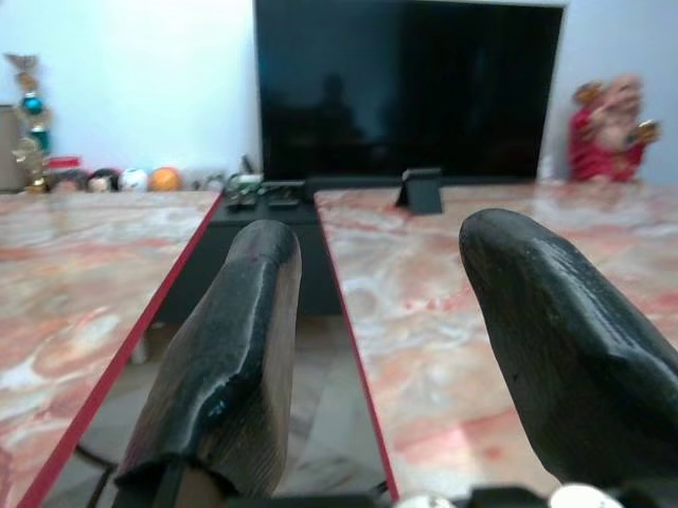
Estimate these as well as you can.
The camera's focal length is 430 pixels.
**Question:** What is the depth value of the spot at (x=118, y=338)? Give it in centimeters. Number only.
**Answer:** 36.9

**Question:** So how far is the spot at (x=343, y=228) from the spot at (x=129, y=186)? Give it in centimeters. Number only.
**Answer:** 107.2

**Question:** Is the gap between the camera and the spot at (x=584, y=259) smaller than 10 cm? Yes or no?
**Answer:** yes

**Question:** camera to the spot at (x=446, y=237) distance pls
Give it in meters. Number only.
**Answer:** 0.610

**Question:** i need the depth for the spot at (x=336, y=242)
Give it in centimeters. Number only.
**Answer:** 60.1

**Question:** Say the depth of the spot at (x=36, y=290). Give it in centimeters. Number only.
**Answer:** 45.5

